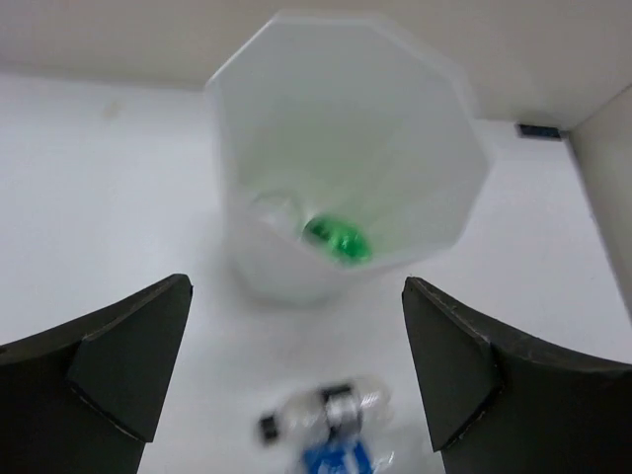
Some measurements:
Relative to the camera, the surface at column 347, row 216 sits at a depth of 0.543 metres.
In this photo, of the surface at column 578, row 110 and the surface at column 20, row 252, the one closer to the camera is the surface at column 20, row 252.
Looking through the camera, the surface at column 325, row 155 is about 0.489 metres away.
The camera sees the surface at column 546, row 25 at a depth of 0.544 metres.
The surface at column 325, row 155 and the surface at column 546, row 25 are 0.378 metres apart.
As the crow flies, the surface at column 20, row 252 to the surface at column 279, row 319 is 0.324 metres.
